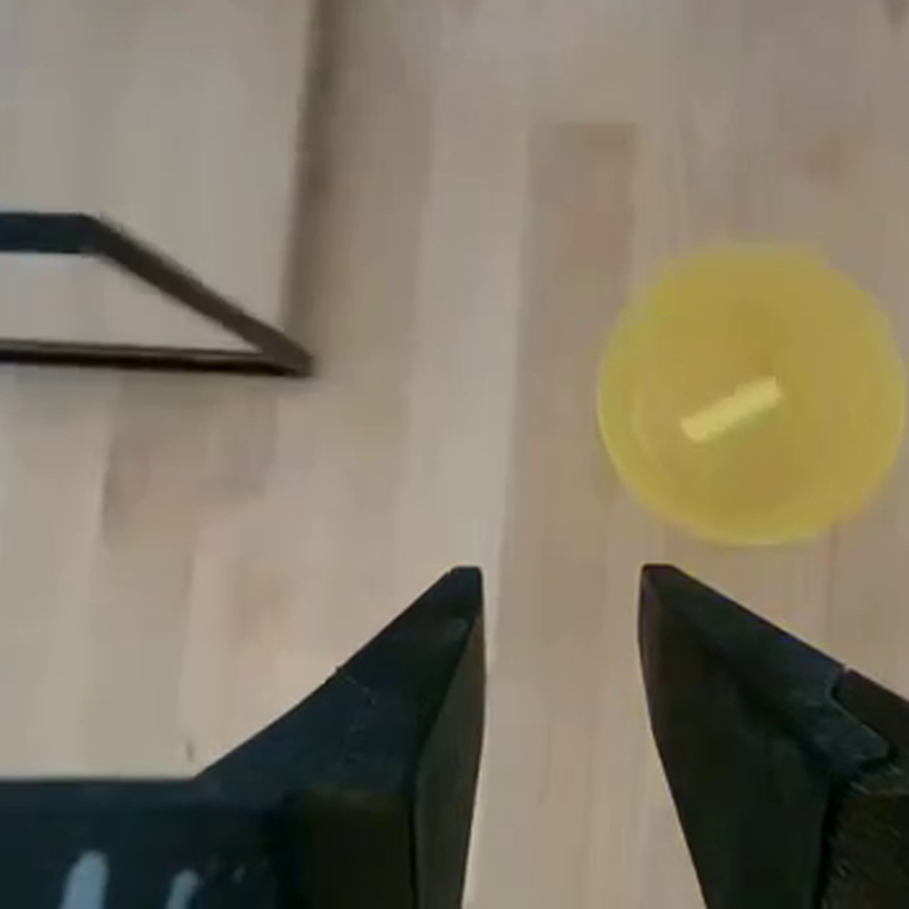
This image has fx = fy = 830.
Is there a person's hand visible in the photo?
No, there isn't.
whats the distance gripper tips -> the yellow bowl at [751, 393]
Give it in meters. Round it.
0.28 meters
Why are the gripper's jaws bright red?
The gripper's jaws aren't red; they are black or very dark.
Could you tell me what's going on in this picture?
Two dark gripper jaws reach over a light wooden surface toward a round yellow bowl with a small pale yellow stick-like piece in it, with part of a dark-edged object at the upper left.
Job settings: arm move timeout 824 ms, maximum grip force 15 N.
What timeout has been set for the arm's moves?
The arm move timeout is set to 824 ms.
